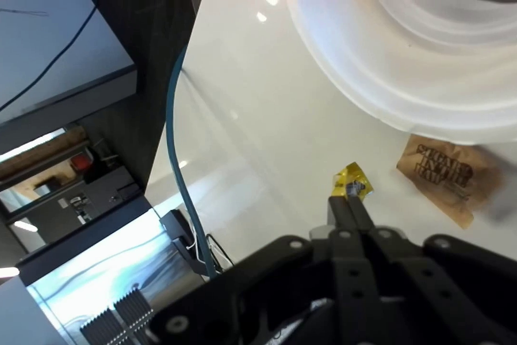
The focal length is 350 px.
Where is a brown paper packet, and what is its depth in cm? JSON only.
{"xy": [452, 173], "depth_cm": 21.3}
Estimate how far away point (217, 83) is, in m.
0.391
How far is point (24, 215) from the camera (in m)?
3.001
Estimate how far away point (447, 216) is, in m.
0.241
